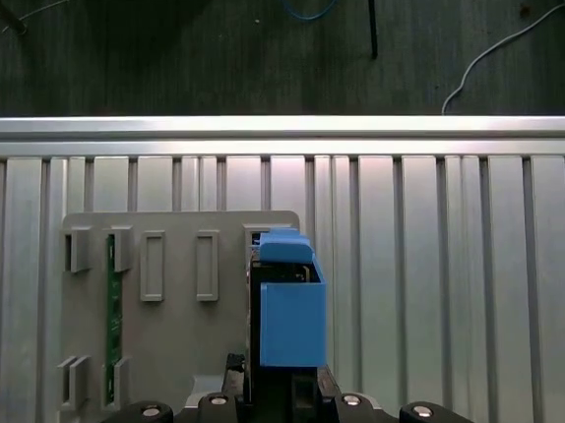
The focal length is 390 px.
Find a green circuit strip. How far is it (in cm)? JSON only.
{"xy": [115, 292], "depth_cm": 32.0}
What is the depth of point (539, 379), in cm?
34.4
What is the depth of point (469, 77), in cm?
120.9
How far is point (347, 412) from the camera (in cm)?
10.2
